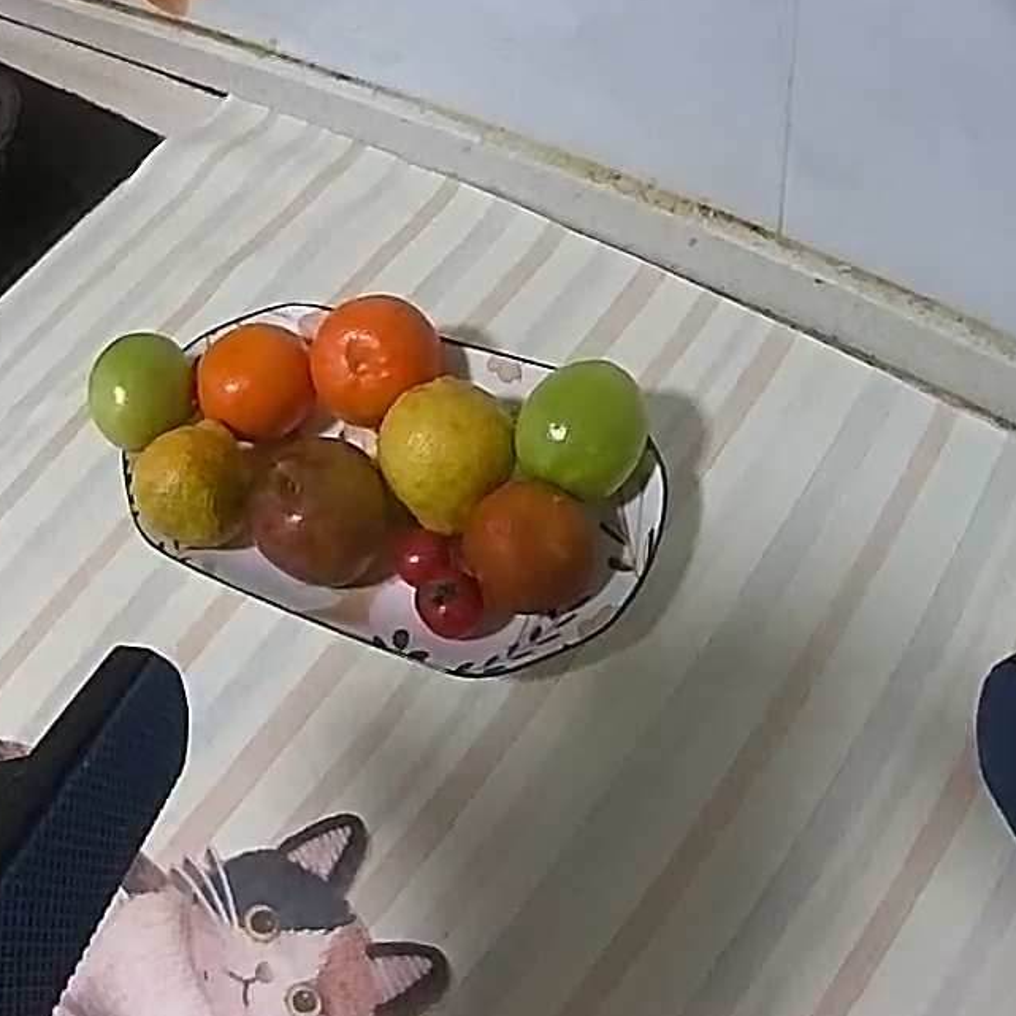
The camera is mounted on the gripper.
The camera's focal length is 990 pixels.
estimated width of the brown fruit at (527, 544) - 5 centimetres.
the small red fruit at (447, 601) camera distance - 40 centimetres.
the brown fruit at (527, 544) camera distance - 38 centimetres.
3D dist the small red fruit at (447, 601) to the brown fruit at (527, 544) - 5 centimetres.
